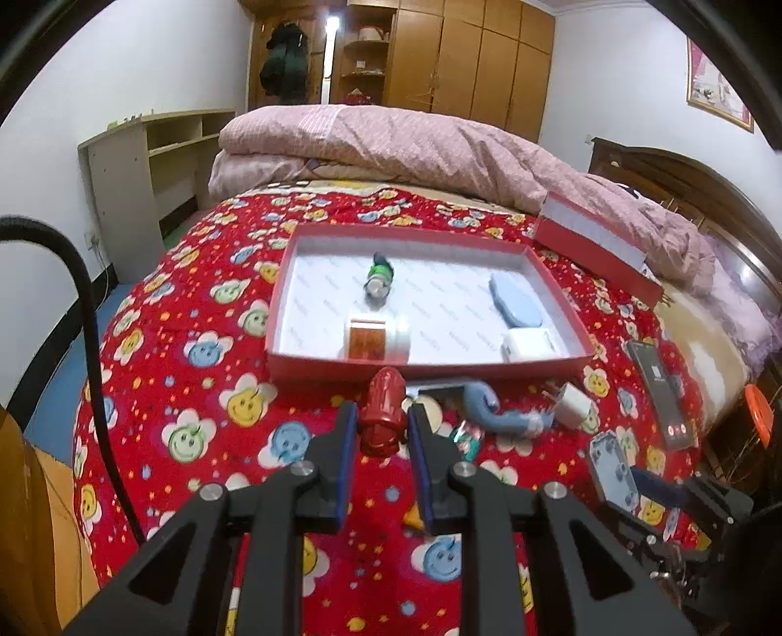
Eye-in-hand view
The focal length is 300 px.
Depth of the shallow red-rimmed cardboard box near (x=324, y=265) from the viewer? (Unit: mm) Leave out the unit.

298

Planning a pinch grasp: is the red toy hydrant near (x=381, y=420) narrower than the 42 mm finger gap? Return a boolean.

true

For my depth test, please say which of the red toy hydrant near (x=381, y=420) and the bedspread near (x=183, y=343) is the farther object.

bedspread

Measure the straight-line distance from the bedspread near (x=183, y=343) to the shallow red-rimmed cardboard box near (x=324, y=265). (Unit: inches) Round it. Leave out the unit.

6

